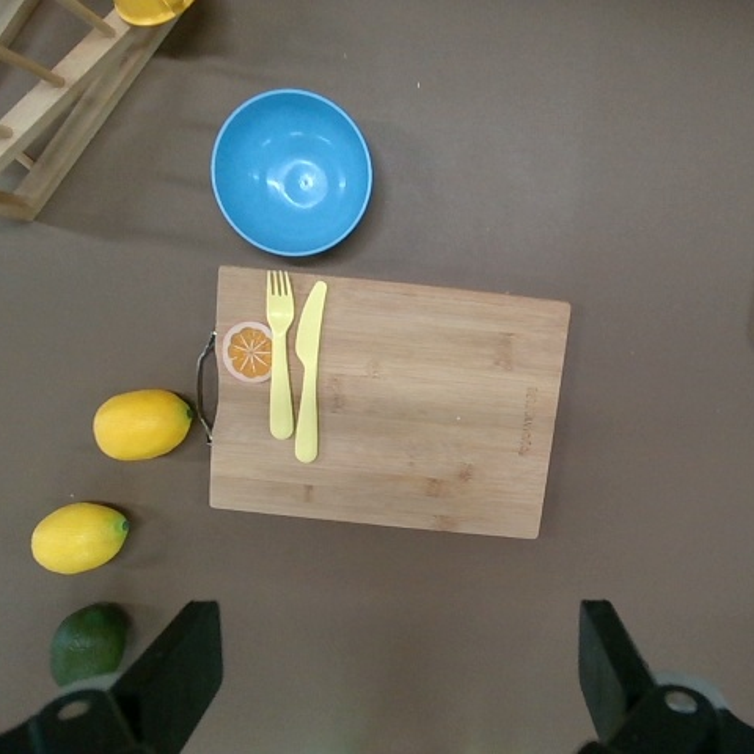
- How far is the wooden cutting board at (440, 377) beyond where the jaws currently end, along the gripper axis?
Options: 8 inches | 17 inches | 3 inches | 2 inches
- 17 inches
